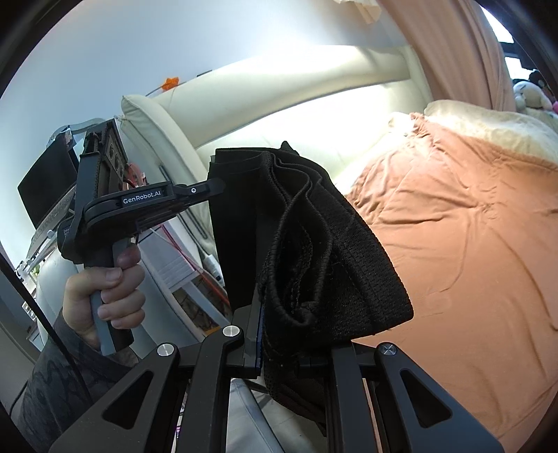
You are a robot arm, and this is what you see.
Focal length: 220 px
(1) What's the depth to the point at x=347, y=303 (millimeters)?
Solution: 73 millimeters
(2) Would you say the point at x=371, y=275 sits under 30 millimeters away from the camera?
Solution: no
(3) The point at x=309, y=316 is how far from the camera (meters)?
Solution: 0.07 meters
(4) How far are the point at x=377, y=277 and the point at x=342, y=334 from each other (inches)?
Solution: 1 inch
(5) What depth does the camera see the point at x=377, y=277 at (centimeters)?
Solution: 8 centimeters
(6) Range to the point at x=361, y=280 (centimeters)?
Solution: 7 centimeters
